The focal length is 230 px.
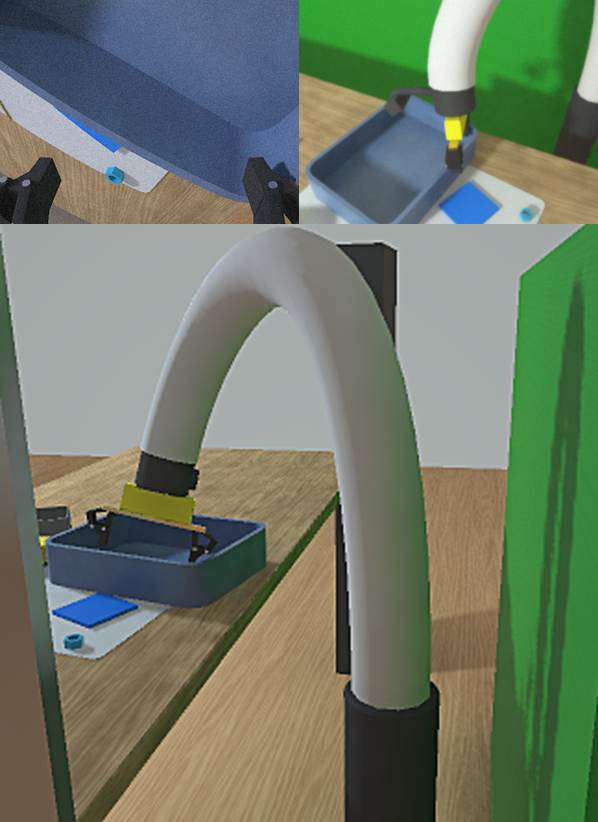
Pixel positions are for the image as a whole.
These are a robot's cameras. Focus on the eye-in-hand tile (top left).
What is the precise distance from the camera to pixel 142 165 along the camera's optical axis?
0.239 metres

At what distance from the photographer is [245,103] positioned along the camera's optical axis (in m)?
0.148

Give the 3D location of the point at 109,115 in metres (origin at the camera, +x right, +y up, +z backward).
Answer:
(-0.021, -0.002, -0.125)

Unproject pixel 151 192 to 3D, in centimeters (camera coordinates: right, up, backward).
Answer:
(0.2, -9.9, -27.7)

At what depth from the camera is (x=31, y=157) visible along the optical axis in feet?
1.106

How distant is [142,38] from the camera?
14.2 cm

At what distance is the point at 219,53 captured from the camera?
131 mm

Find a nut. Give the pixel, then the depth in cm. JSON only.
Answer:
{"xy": [116, 173], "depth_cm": 25.5}

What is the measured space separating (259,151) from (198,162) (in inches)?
1.93

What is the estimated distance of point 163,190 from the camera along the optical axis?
26.5cm

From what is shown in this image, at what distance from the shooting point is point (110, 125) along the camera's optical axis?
0.122 metres

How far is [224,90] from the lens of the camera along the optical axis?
147mm

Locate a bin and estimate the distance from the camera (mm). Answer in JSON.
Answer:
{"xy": [211, 11], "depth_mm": 117}
